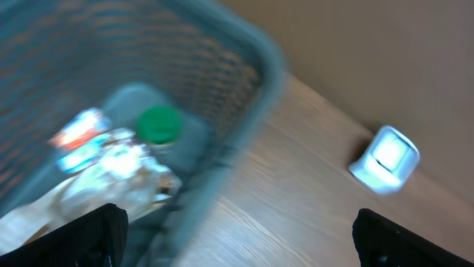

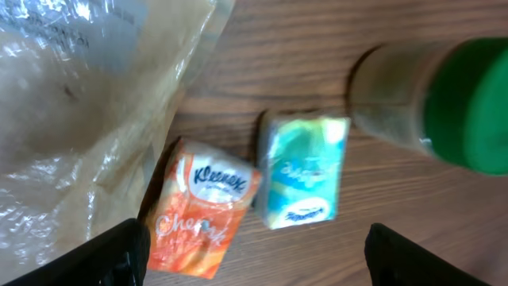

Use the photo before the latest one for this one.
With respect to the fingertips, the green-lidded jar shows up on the left side of the frame.
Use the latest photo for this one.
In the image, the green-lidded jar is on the right.
